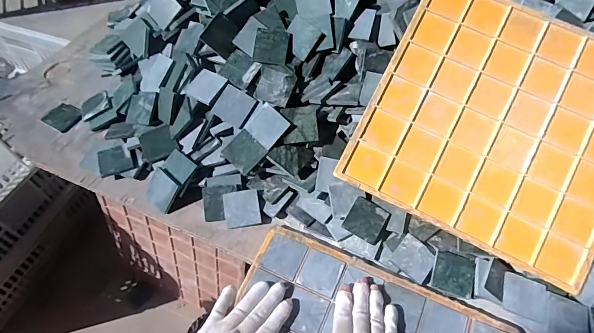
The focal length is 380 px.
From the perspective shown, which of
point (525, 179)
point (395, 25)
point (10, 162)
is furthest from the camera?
point (10, 162)

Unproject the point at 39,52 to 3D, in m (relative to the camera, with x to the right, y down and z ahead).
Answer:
(-0.568, -0.253, 0.830)

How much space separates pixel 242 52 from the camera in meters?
0.57

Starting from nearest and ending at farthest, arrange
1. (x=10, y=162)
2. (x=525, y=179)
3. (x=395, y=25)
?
(x=525, y=179) → (x=395, y=25) → (x=10, y=162)

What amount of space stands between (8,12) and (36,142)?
3.756ft

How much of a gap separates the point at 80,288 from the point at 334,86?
1.02m

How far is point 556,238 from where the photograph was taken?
1.562ft

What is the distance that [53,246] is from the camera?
947 mm

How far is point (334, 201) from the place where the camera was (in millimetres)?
526

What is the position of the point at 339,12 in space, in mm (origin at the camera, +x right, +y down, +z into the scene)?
(63, -229, 559)

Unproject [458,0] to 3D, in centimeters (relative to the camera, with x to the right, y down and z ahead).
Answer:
(22.7, -23.4, 52.8)

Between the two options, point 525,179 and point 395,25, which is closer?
point 525,179

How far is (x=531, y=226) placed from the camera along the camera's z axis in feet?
1.58

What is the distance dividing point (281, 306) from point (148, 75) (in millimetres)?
436

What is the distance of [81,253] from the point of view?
1075 millimetres

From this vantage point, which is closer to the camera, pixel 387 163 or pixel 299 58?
pixel 387 163

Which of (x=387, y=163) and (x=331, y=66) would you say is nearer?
(x=387, y=163)

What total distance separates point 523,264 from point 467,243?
6.8 cm

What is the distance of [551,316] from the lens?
45.1 centimetres

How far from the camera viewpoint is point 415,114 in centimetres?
51.9

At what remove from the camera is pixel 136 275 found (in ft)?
3.19

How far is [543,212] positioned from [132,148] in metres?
0.59

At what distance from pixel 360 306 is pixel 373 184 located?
0.16m
